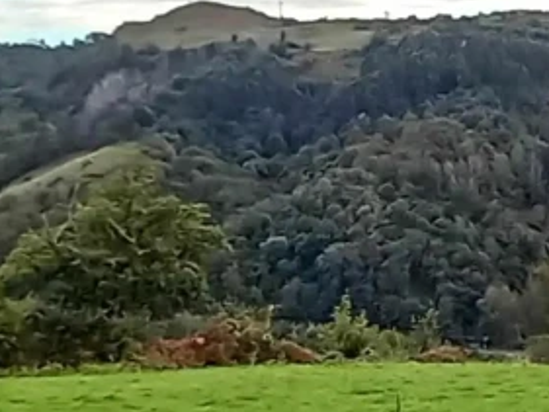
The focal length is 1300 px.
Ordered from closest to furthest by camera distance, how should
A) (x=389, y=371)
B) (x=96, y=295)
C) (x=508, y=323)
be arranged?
1. (x=389, y=371)
2. (x=96, y=295)
3. (x=508, y=323)

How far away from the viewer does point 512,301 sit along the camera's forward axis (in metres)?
56.2

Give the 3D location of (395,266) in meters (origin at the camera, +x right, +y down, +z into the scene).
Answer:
(5.51, 2.76, 59.61)

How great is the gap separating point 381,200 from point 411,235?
608cm

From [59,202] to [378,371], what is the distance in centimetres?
4534

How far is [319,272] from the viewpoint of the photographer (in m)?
60.1

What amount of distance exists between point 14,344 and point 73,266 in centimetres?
277

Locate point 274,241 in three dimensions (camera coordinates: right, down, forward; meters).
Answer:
(-0.01, 1.73, 63.91)

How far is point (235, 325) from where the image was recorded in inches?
907

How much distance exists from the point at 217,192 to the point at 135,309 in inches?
2045

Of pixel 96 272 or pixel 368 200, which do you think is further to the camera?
pixel 368 200

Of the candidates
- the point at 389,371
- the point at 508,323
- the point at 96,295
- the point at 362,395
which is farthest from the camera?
the point at 508,323

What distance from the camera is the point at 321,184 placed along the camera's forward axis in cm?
7073

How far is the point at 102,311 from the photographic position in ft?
79.2

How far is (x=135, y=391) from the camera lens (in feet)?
50.8

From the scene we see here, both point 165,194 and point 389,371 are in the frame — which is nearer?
point 389,371

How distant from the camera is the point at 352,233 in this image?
63.2m

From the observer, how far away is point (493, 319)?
56041 millimetres

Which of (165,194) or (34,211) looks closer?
(165,194)

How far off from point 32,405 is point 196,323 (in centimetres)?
1019

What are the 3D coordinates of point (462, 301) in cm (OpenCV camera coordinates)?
(840, 430, 5883)

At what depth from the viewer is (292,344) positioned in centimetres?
2307

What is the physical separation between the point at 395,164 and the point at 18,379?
5598cm
